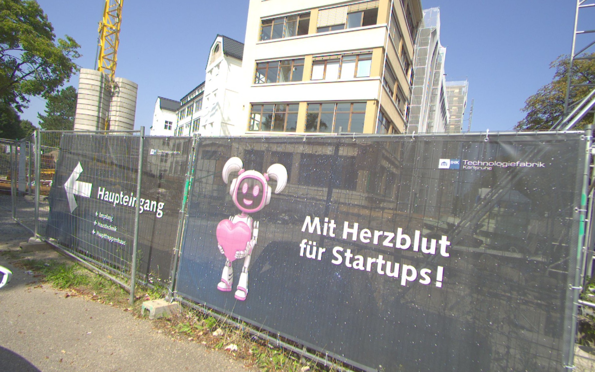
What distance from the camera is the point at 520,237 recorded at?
6.24ft

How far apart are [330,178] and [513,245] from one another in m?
1.37

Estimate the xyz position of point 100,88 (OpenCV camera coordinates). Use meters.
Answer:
(-11.55, -5.90, 17.78)

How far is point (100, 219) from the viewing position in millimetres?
4442

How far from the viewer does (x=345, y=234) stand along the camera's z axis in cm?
248

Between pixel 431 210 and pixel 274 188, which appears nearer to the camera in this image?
pixel 431 210

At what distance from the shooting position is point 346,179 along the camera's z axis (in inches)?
100

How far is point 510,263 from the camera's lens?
6.26ft

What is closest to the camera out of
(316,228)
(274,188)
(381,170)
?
(381,170)

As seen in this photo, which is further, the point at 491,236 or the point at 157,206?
the point at 157,206

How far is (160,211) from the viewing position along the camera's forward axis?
375 cm

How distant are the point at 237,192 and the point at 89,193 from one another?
115 inches

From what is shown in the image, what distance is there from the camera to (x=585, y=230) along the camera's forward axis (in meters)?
1.76

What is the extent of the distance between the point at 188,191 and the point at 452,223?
2728 millimetres

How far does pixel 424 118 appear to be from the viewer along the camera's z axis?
2.19 metres

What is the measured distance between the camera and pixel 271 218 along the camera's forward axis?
2.91 m

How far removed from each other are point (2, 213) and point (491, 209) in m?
11.6

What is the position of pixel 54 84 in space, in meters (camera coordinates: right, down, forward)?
(-14.24, -6.18, 17.84)

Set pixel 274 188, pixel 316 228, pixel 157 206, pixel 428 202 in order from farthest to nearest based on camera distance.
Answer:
pixel 157 206
pixel 274 188
pixel 316 228
pixel 428 202

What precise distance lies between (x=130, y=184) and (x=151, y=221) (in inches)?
29.1

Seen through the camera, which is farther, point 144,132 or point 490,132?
point 144,132

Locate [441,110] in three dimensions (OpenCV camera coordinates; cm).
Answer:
(100, -56, 214)

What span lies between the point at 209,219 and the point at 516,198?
2.71 m
